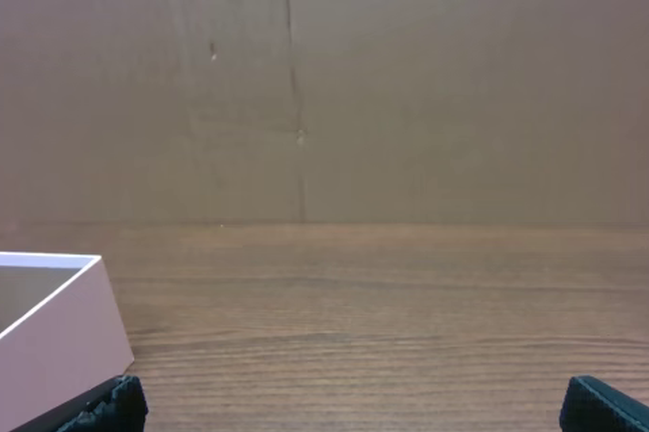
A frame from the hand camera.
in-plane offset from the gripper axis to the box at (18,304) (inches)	left 11.1 / down 5.2
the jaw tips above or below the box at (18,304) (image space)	below
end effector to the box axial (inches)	9.6
